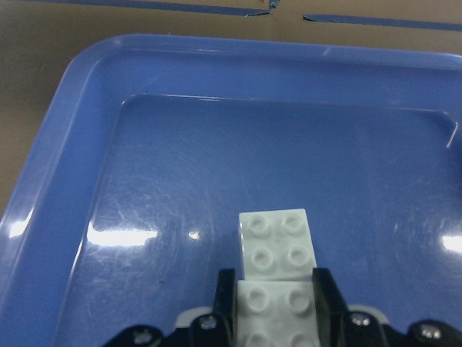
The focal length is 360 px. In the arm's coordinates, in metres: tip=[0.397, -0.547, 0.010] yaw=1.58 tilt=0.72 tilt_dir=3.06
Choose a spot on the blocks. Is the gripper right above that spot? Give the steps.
Blocks: at (276, 243)
Where the gripper would land: (274, 293)
Gap right in the picture ≈ 0.000 m
Gap up in the picture ≈ 0.018 m
Picture right, in the arm's axes = (cos(yaw), sin(yaw)) = (cos(1.58), sin(1.58)) = (-0.009, 1.000)
Picture up, in the arm's axes = (-sin(yaw), cos(yaw)) = (-1.000, -0.009)
Move = gap right * picture right + gap up * picture up = 0.000 * (-0.009, 1.000) + 0.018 * (-1.000, -0.009) = (-0.018, 0.000) m
New position = tip + move = (0.397, -0.547) + (-0.018, 0.000) = (0.379, -0.547) m
Length of the move = sqrt((-0.018)^2 + 0.000^2) = 0.018 m
Lined up (within 0.02 m)? 0.018 < 0.02, so yes
